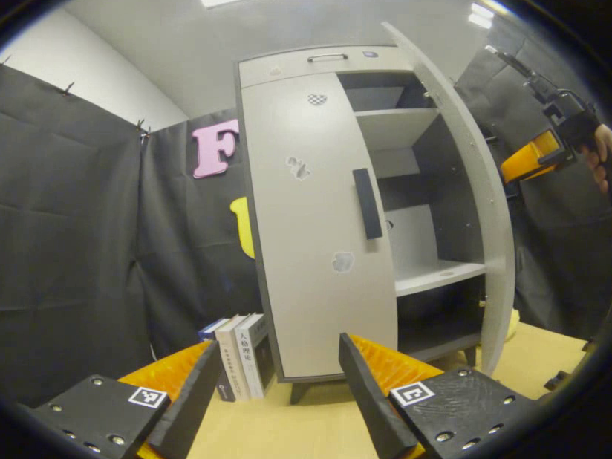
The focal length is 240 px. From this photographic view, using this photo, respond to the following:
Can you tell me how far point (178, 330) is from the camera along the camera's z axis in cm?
94.1

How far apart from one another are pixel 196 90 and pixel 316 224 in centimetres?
253.1

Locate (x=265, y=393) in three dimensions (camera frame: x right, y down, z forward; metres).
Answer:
(-0.100, 0.567, 0.551)

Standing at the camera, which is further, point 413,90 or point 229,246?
point 229,246

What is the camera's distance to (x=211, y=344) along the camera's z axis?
5.16 inches

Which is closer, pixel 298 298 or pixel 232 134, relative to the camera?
pixel 298 298

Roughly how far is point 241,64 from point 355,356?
82.3 cm

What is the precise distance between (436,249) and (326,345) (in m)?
0.519

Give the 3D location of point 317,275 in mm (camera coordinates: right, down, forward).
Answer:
(25, 104, 469)

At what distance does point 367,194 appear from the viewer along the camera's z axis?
0.439m

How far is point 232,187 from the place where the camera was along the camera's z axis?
3.334 feet

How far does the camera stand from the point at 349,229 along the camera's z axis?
18.46 inches

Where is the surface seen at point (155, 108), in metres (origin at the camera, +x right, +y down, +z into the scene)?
(-1.371, -1.300, 1.620)

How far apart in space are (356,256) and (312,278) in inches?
4.03

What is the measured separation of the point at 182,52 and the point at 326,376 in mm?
2615

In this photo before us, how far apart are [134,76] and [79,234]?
188.3 cm

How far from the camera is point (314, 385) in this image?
573mm

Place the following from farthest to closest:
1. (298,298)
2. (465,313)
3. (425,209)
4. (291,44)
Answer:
(291,44), (425,209), (465,313), (298,298)

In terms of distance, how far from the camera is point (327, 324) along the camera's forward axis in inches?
18.06

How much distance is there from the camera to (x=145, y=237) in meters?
0.953

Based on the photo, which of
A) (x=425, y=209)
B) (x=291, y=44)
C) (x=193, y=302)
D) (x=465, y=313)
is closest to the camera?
(x=465, y=313)

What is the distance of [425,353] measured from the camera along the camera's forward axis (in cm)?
45.1

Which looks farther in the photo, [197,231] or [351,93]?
[197,231]
